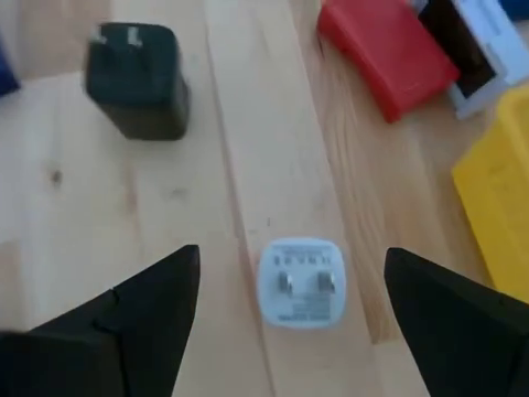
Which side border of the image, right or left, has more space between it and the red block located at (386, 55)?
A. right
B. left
B
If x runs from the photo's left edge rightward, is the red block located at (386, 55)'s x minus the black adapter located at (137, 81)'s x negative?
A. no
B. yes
A
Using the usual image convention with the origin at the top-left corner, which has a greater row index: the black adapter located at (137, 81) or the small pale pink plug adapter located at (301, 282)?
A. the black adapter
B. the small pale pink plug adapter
B
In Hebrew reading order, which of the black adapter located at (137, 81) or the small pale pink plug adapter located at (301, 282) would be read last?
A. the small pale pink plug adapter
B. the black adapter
B
